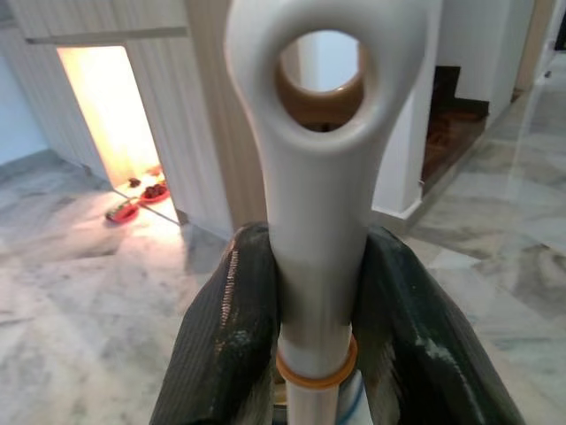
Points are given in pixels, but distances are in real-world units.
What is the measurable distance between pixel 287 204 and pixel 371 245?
23 millimetres

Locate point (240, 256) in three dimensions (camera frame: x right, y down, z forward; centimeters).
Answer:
(-1.0, 0.9, 7.4)

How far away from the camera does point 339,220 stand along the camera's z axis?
0.067m

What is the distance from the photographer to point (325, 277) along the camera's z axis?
76 millimetres

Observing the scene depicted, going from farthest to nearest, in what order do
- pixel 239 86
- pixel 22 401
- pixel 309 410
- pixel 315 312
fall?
pixel 22 401, pixel 309 410, pixel 315 312, pixel 239 86

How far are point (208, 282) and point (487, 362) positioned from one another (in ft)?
0.171

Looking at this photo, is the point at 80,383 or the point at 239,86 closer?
the point at 239,86

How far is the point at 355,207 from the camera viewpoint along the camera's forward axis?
6.7 cm

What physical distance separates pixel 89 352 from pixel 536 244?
1.420 metres

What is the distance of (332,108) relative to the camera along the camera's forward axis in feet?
0.213

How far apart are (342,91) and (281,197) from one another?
2.2 centimetres

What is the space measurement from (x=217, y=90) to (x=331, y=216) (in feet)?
3.370

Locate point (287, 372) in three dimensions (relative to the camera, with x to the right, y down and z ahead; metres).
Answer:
(0.000, 0.046, 0.101)

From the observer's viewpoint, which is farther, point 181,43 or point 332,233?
point 181,43

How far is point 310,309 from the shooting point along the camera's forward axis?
0.270 feet

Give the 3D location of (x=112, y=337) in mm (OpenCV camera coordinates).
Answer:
(-505, 367, 1035)

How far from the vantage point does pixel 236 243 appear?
78 millimetres

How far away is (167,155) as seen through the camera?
1.293m

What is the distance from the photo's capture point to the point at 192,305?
0.226 ft

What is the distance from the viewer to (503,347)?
2.940 feet

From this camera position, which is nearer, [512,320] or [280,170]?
[280,170]

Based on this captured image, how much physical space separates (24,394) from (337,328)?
3.800ft

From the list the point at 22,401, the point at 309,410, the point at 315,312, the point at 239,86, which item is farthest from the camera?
the point at 22,401
